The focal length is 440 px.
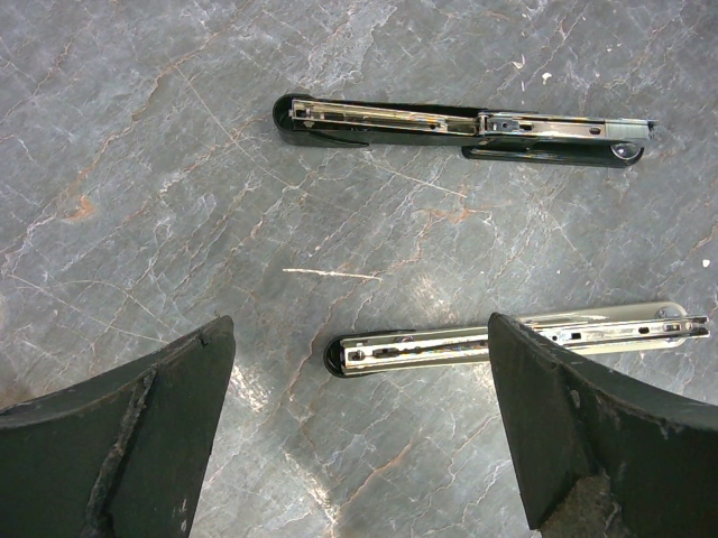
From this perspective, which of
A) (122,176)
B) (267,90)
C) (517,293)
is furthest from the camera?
(517,293)

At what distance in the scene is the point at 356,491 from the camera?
299mm

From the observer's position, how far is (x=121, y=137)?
28.8 centimetres

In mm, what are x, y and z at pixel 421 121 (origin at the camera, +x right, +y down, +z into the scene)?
(38, -102, 302)

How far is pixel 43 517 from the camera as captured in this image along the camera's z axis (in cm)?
6.5

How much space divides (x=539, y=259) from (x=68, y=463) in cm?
32.3

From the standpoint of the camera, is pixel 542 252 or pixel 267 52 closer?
pixel 267 52

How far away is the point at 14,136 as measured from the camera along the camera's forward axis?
0.276 metres

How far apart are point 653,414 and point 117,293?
0.296 metres

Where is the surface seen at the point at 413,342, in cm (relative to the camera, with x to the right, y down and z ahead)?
(3.1, 4.7, 28.6)

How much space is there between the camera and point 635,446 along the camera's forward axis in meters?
0.068

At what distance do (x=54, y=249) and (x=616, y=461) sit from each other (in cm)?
31.7

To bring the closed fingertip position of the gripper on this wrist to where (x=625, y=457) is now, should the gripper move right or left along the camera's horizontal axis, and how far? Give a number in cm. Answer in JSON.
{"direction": "right", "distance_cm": 4.4}

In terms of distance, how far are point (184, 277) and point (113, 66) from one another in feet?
0.487

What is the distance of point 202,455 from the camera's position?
12.1cm

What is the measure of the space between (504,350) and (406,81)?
25.4 cm

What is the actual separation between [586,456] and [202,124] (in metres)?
0.296

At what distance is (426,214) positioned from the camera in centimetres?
32.1

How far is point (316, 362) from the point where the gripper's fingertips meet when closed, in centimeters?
16.0

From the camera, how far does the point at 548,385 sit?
100mm

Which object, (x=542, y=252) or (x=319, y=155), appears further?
(x=542, y=252)

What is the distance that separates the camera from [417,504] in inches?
12.02

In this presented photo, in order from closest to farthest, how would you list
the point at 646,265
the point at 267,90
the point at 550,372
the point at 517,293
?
the point at 550,372 → the point at 267,90 → the point at 517,293 → the point at 646,265

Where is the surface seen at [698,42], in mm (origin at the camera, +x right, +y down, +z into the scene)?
(286, -197, 376)

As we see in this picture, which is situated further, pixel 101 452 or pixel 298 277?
pixel 298 277

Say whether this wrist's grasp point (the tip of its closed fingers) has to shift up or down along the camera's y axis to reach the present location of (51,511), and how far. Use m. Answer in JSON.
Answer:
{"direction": "down", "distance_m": 0.017}

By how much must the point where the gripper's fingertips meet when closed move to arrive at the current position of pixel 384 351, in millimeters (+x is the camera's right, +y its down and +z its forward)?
(14, 33, 135)
